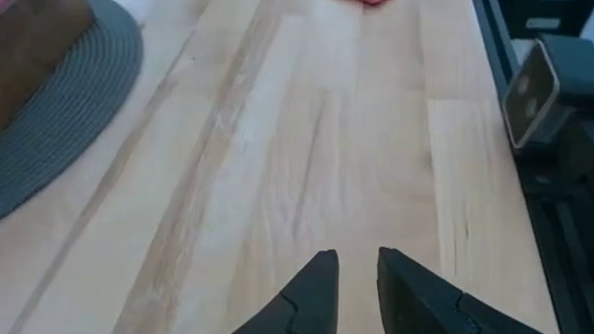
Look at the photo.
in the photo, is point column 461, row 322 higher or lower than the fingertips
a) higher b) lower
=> b)
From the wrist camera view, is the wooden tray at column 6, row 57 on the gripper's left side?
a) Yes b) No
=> a)
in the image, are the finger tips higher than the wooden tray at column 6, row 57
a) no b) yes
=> a)
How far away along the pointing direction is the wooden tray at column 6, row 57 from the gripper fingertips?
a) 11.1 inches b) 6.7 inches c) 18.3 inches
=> b)
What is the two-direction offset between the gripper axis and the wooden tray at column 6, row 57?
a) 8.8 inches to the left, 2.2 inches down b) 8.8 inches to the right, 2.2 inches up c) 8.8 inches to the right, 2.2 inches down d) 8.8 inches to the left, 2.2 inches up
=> d)
